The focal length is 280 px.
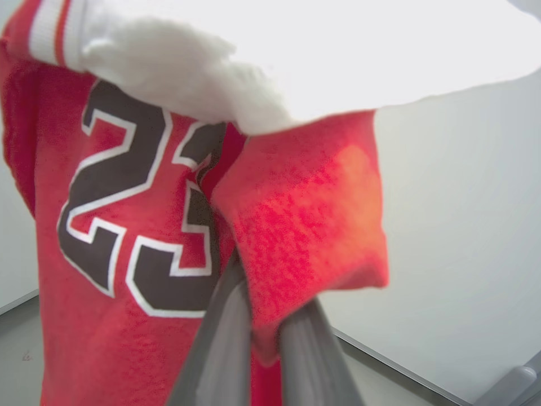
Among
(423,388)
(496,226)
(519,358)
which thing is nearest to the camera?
(496,226)

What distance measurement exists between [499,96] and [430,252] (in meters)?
0.285

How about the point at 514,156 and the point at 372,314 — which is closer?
the point at 514,156

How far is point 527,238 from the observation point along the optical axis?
1.522 feet

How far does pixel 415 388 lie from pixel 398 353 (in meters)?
0.145

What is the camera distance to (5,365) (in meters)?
0.486

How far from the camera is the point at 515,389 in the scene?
0.530m

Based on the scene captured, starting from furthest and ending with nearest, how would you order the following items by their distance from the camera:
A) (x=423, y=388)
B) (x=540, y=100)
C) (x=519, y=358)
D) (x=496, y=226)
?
(x=423, y=388) > (x=519, y=358) > (x=496, y=226) > (x=540, y=100)

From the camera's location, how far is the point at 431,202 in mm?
508

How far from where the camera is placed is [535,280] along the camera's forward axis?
1.567ft

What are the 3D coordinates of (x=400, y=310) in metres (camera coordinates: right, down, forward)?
(0.277, 0.231, 0.599)

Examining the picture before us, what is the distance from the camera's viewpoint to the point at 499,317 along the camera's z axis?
20.48 inches

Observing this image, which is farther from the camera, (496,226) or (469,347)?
(469,347)

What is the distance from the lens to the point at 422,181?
0.503 metres

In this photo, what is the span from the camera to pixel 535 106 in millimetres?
404

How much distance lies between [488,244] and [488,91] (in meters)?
0.256

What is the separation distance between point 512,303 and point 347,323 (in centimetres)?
31.8

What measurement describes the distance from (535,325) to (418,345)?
0.688ft

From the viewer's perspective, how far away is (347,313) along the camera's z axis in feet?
2.159

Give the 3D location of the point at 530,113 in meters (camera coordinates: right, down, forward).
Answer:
(0.383, -0.133, 0.409)

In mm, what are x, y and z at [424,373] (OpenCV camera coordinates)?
(343, 380, 621)

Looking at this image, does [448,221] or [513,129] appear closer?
[513,129]

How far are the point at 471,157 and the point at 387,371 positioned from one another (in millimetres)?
567
